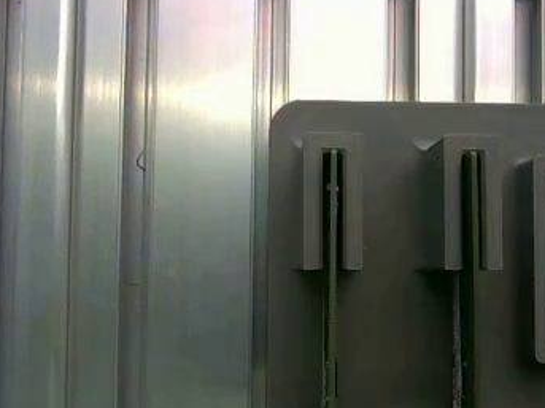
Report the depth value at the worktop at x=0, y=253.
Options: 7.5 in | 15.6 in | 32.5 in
7.5 in
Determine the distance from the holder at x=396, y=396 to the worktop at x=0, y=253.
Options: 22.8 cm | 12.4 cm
12.4 cm
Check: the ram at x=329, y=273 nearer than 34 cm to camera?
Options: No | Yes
Yes
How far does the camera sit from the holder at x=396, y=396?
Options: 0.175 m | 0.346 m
0.175 m
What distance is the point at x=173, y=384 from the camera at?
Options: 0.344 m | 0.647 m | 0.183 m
0.183 m
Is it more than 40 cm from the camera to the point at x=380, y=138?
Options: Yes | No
No
